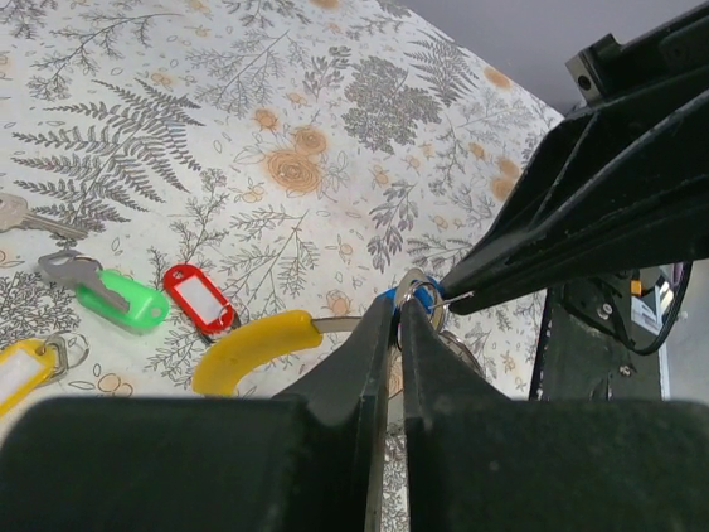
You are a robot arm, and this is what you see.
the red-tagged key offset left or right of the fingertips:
120 mm left.
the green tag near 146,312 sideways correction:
132 mm left.
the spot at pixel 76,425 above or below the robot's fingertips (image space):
Below.
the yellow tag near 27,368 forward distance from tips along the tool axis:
17 mm.
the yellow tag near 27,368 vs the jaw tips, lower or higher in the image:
Lower.
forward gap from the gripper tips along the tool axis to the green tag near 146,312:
55 mm.
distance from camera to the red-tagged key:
280 mm.
